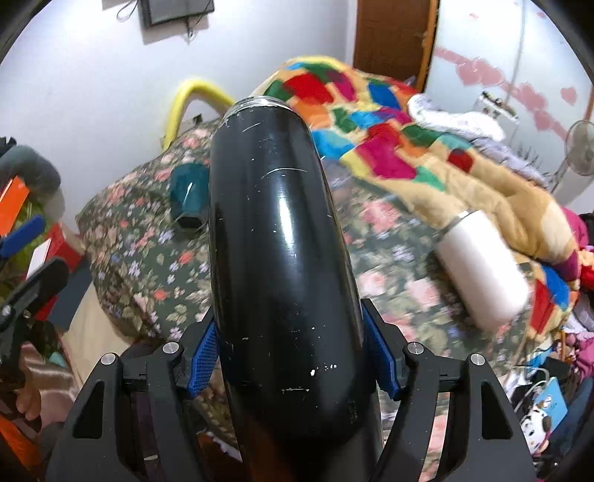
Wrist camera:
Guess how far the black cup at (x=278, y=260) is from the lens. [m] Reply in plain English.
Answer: The range from the camera to the black cup at (x=278, y=260) is 0.074 metres.
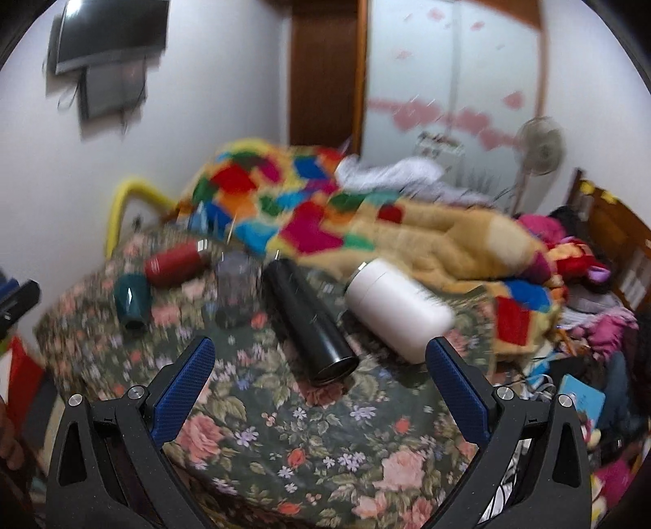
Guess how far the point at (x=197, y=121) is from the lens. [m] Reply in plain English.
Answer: The range from the camera to the point at (x=197, y=121) is 1.388 metres.
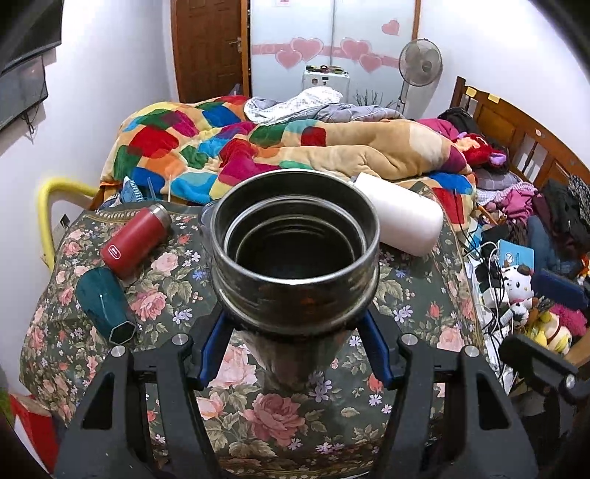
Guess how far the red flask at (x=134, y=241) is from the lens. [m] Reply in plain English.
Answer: The range from the camera to the red flask at (x=134, y=241) is 0.257 metres.
